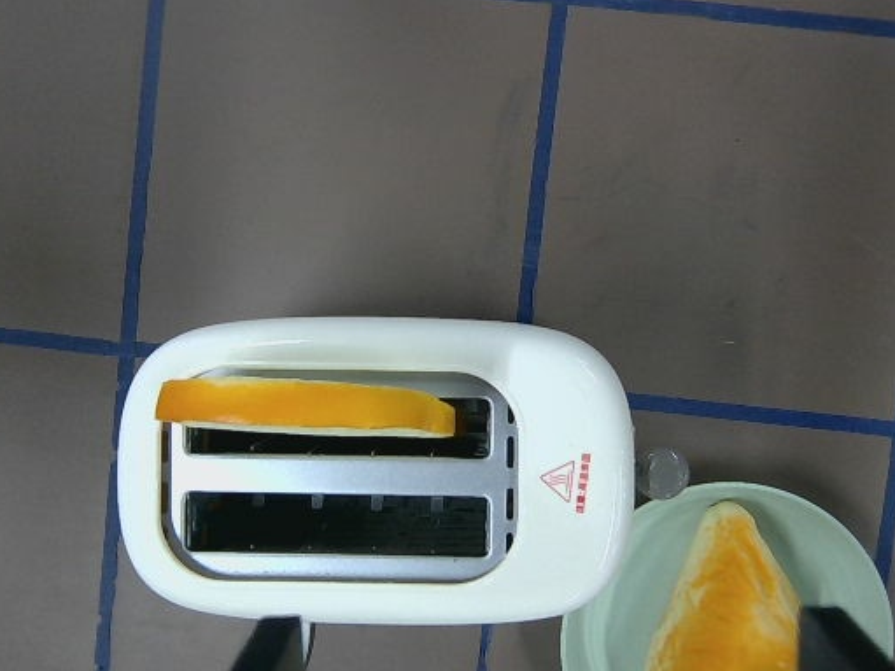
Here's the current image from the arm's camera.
Identify whether the small grey knob seen at <664, 470> is left or right of the gripper in the image. Answer in JSON.
Answer:
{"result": "right"}
From the fingertips, how far forward (along the gripper axis) is the small grey knob seen at <664, 470>? (in inches) Answer in JSON.
Answer:
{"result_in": 8.0}
